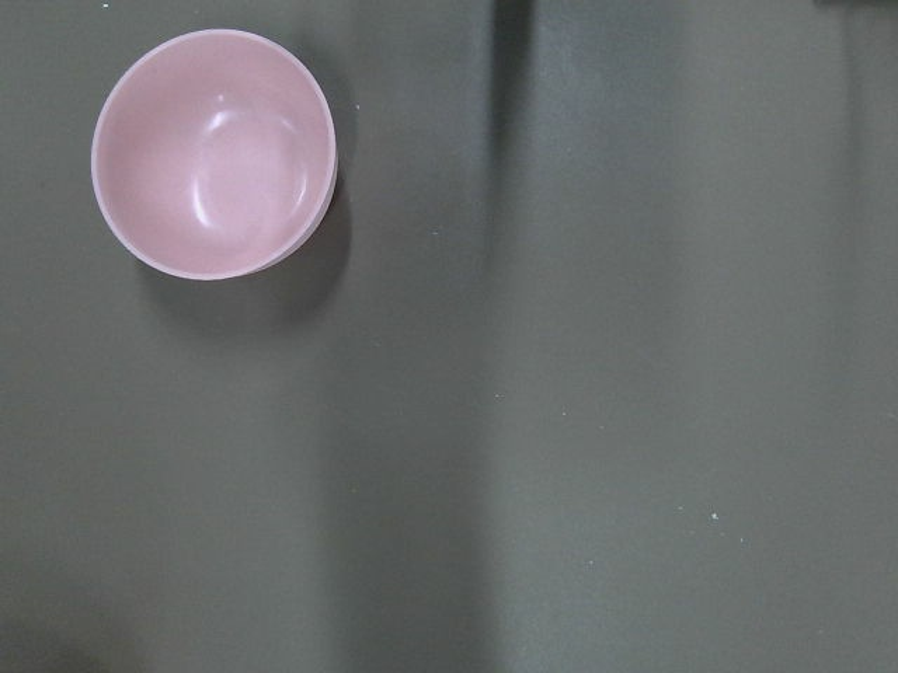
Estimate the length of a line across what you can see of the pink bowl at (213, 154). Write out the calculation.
Physical span ≈ 13.4 cm
Opposite edges: (213, 30), (213, 278)
Span in pixels = 278 − 30 = 248 px
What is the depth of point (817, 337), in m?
0.359
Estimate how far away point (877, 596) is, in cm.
34.8
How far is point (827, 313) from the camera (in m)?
0.359
